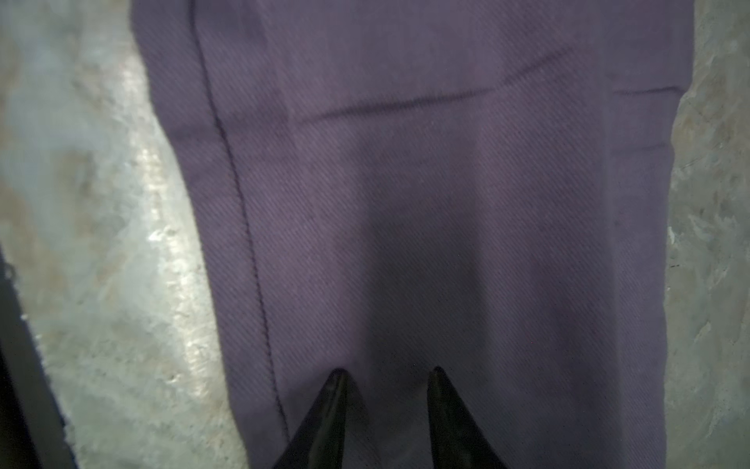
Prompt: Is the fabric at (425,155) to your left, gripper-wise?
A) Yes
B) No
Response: B

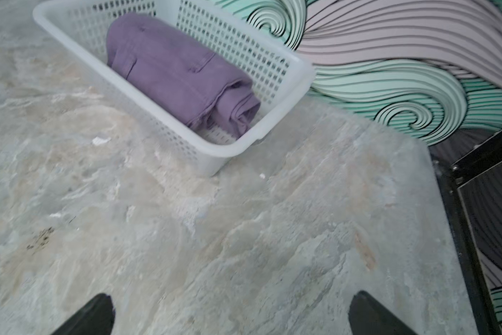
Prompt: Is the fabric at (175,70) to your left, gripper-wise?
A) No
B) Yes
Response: B

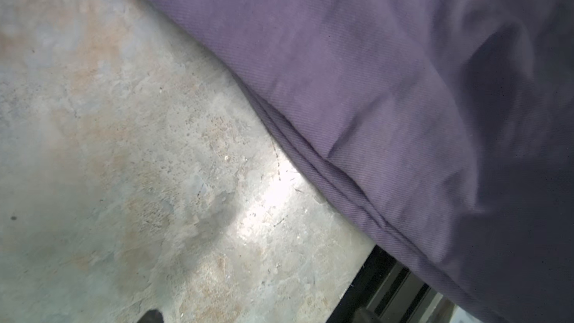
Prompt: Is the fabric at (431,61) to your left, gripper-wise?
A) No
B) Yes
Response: A

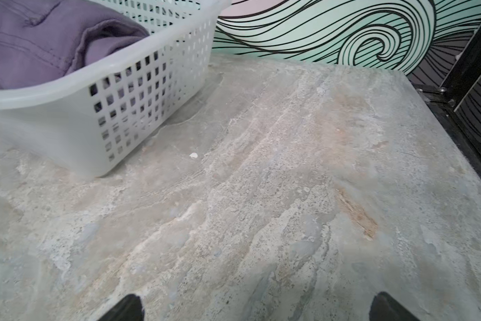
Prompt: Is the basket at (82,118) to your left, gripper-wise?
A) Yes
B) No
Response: A

